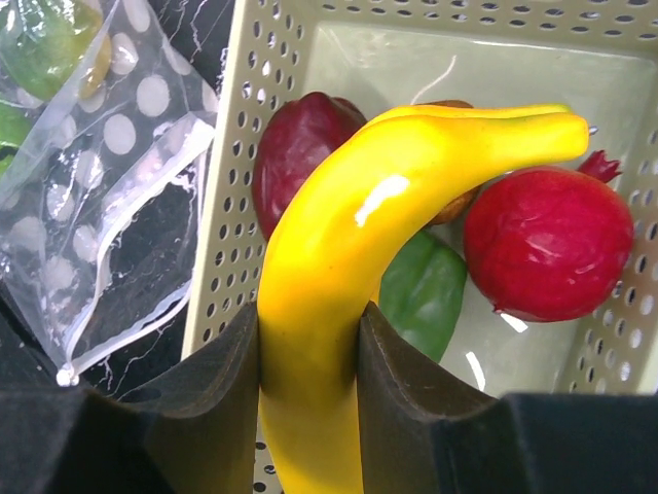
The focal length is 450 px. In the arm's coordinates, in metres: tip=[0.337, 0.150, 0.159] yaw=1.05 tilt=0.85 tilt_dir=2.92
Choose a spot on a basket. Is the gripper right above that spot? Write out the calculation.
Basket: pixel (644, 61)
Spot straight below the gripper: (372, 262)
Offset right in the picture ≈ 0.143 m
Offset up in the picture ≈ 0.109 m
Picture right, in the arm's axes = (cos(yaw), sin(yaw)) = (cos(1.05), sin(1.05)) = (0.498, 0.867)
Picture up, in the arm's axes = (-sin(yaw), cos(yaw)) = (-0.867, 0.498)
Move = offset right * picture right + offset up * picture up = 0.143 * (0.498, 0.867) + 0.109 * (-0.867, 0.498) = (-0.023, 0.178) m
New position = tip + move = (0.337, 0.150) + (-0.023, 0.178) = (0.314, 0.328) m
Length of the move = sqrt((-0.023)^2 + 0.178^2) = 0.179 m
Lined up (within 0.02 m)? 0.179 >= 0.02, so no
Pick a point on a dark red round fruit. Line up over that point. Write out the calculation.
Dark red round fruit: pixel (550, 223)
Spot straight below the gripper: (372, 262)
Offset right in the picture ≈ 0.090 m
Offset up in the picture ≈ 0.025 m
Picture right, in the arm's axes = (cos(yaw), sin(yaw)) = (cos(1.05), sin(1.05)) = (0.498, 0.867)
Picture up, in the arm's axes = (-sin(yaw), cos(yaw)) = (-0.867, 0.498)
Move = offset right * picture right + offset up * picture up = 0.090 * (0.498, 0.867) + 0.025 * (-0.867, 0.498) = (0.023, 0.090) m
New position = tip + move = (0.337, 0.150) + (0.023, 0.090) = (0.360, 0.240) m
Length of the move = sqrt(0.023^2 + 0.090^2) = 0.093 m
Lined up to begin with (within 0.02 m)? 0.093 >= 0.02, so no
